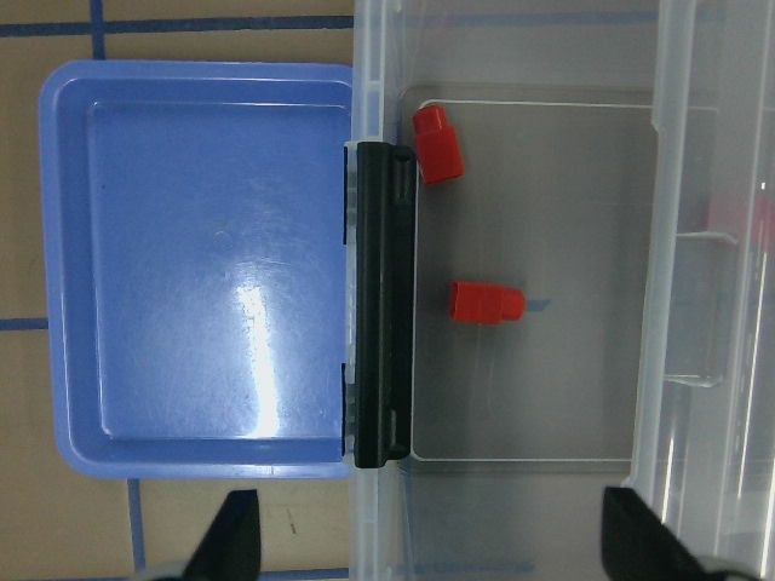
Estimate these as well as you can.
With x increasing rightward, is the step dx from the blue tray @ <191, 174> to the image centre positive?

yes

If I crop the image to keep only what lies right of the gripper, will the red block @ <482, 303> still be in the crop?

yes

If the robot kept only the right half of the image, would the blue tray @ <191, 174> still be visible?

no

